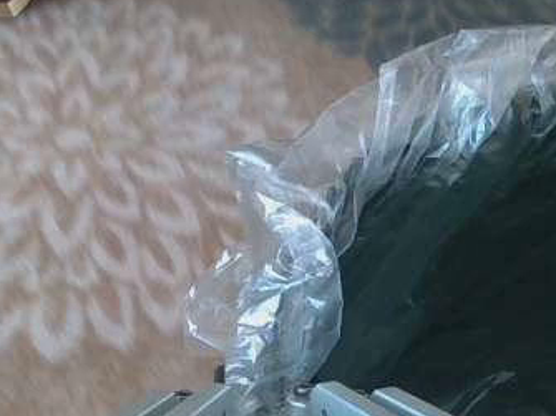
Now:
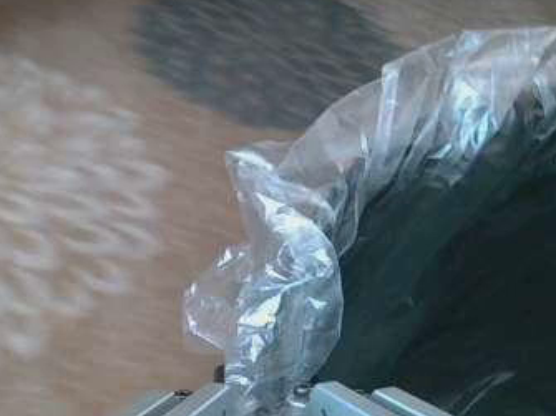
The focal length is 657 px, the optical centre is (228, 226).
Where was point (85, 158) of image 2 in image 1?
[228, 112]
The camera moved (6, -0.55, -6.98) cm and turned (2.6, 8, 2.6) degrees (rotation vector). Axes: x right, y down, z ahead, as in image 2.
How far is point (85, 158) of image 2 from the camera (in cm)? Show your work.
In image 1: (228, 112)
Lens distortion: small
Without the rotation = (228, 112) rotated by (-2.6, -8, -2.6) degrees = (131, 144)
Shift in x = 131 − 85 = 46 px
Pixels from centre = 131 − 228 = -97 px
Depth = (focal length × move right − pixels from centre × move ahead) / shift = (657 × 6 − (-97) × (-6.98)) / 46 = (3942 − 677.06) / 46 = 3264.94 / 46 = 71.0 cm
